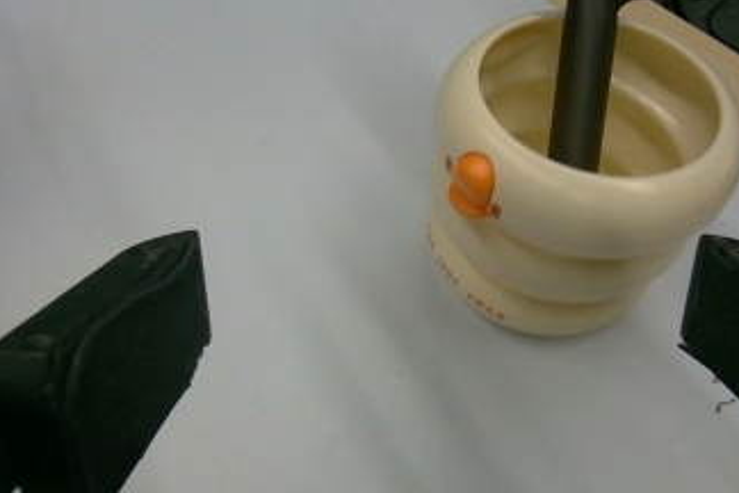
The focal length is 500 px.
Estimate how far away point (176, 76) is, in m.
0.312
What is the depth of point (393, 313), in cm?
22.1
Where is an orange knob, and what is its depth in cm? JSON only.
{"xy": [473, 172], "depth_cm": 14.9}
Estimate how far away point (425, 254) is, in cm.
23.9
